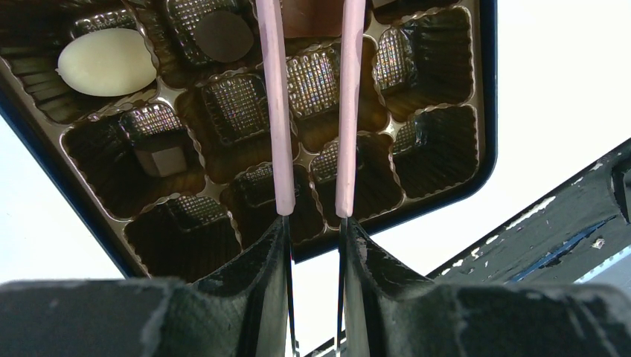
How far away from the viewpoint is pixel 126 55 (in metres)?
0.14

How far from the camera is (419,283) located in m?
0.07

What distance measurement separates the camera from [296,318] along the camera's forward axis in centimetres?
25.1

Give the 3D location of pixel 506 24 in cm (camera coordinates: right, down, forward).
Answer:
(11.3, -9.4, 19.4)

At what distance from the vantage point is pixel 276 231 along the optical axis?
4.61 inches

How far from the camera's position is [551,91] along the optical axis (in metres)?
0.22

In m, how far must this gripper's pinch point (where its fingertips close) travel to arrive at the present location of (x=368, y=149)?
0.05

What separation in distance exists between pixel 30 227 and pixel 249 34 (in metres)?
0.16

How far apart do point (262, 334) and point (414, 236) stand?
200 mm

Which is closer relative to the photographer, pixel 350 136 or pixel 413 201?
pixel 350 136

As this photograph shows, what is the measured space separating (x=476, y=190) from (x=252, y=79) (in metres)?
0.13

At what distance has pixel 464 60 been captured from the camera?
0.15 m

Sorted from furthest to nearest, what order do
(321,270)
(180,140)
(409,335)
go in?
1. (321,270)
2. (180,140)
3. (409,335)

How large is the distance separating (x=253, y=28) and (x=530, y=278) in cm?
31.1

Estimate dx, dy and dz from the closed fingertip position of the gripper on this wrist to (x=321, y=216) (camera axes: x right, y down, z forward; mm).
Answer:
(2, -1, 12)

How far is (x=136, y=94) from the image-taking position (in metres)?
0.14

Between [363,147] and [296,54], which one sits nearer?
[296,54]

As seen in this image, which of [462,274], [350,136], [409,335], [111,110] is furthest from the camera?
[462,274]

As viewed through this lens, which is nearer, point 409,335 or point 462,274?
point 409,335

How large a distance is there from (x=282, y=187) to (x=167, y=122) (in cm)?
9.0

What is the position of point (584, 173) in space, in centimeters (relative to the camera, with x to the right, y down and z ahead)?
(21.6, -0.5, 26.0)

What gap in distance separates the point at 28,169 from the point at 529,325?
221mm

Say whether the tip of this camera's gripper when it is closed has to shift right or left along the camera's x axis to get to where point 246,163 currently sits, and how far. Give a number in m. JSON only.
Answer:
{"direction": "left", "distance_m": 0.033}

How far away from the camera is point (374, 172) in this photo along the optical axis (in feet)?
0.57

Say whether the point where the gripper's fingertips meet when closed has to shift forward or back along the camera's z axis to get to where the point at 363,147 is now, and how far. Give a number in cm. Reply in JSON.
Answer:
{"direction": "forward", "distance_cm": 2.1}

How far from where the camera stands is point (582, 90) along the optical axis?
8.92 inches

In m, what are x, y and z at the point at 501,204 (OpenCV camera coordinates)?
(0.143, 0.019, 0.253)
